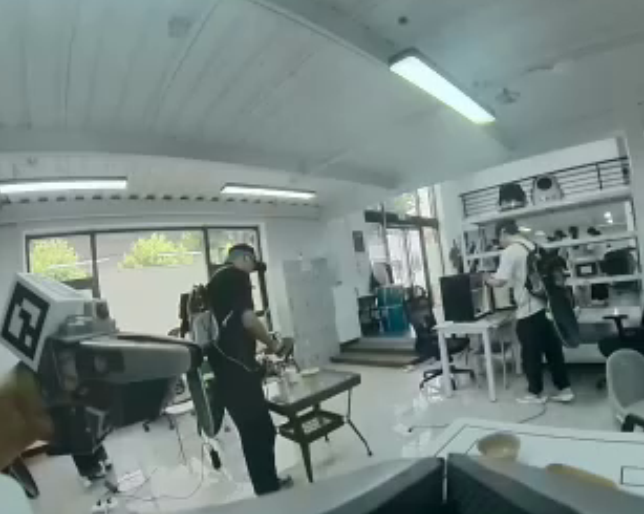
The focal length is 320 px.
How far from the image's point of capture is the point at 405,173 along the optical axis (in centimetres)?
464.3

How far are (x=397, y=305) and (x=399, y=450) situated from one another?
12.163 ft

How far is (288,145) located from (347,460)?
3127 millimetres

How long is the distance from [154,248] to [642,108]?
657.5 centimetres

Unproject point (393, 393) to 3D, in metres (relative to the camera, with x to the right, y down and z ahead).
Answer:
(0.723, 1.518, 3.257)

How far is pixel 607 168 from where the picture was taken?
6.201 m

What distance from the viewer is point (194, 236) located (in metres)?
5.243

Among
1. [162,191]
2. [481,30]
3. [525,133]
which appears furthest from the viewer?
[162,191]

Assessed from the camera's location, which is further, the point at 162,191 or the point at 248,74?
the point at 162,191

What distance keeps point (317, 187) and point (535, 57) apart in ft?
12.050

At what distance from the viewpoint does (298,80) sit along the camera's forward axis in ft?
7.961

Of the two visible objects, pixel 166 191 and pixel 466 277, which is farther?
pixel 166 191

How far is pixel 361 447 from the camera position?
2254 mm

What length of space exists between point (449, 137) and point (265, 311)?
13.244ft

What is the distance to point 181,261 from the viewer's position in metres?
5.082

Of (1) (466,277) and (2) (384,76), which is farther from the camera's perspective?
(1) (466,277)

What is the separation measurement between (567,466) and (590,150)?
9491mm

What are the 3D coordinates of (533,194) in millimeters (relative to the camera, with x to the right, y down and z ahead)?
(2278, -785, 2954)

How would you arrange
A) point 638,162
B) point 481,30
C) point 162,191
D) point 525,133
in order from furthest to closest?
point 162,191 > point 525,133 > point 638,162 > point 481,30

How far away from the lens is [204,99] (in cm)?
256.1

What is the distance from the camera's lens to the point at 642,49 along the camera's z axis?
55.97 inches

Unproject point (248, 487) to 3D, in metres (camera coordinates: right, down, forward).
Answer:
(-0.652, 1.626, 2.059)

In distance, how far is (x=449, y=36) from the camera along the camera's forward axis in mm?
1880
